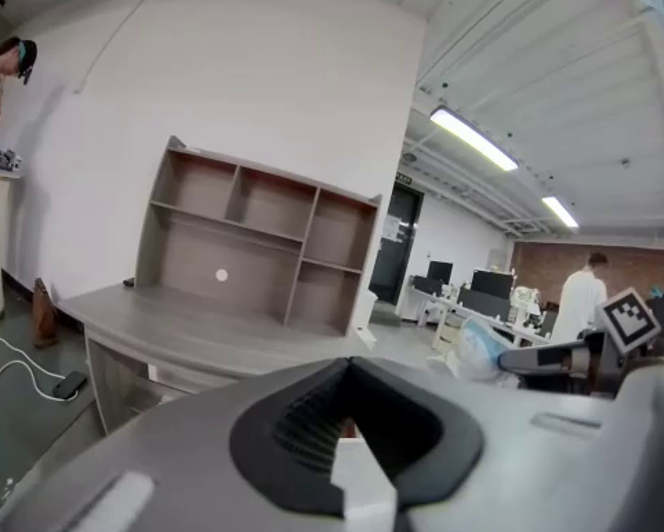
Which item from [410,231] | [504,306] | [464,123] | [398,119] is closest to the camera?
[398,119]

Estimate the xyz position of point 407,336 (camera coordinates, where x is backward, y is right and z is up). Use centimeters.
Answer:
(-319.7, 123.2, -116.2)

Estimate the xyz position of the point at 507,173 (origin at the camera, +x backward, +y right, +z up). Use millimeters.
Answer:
(-2342, 2586, 1360)

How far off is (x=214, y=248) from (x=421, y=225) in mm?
3691

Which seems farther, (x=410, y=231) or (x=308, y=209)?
(x=410, y=231)

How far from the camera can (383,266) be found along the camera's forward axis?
150.80 inches

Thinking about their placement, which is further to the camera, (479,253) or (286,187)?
(479,253)

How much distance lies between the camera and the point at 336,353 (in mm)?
665

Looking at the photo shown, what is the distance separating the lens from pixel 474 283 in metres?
2.414

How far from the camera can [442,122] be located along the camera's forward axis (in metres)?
1.493

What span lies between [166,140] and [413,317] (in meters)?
4.155

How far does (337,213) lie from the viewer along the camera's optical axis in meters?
0.885

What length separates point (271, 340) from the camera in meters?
0.633

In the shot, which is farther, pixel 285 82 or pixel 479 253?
pixel 479 253

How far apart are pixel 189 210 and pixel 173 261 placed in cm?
26.6

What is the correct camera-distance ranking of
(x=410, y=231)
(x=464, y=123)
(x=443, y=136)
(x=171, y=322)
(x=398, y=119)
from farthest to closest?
(x=410, y=231)
(x=443, y=136)
(x=464, y=123)
(x=398, y=119)
(x=171, y=322)

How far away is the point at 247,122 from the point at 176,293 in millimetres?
780

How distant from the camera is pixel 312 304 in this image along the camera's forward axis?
0.915 meters

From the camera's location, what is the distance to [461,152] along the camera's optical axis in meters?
2.357

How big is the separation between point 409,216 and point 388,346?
2.455 metres

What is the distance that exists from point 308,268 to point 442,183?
3.648m

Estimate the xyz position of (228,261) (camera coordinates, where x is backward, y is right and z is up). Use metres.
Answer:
(-0.818, -0.429, 0.015)

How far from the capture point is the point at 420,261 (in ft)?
12.319
